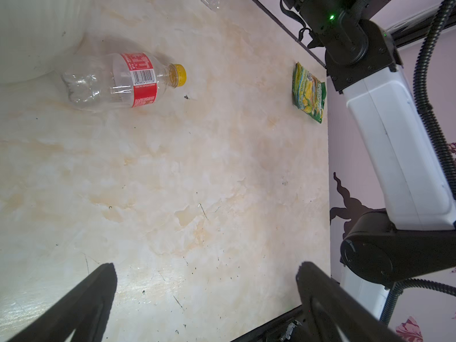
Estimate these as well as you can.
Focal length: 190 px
1. can u tell if the yellow cap is left or right of gripper
left
2. The yellow cap — how far ahead of the fingertips along the approach axis (m)? A rough figure will do. Digits only.
0.25
3. in my own camera frame should I move up or down so I'm pointing straight at the yellow cap
up
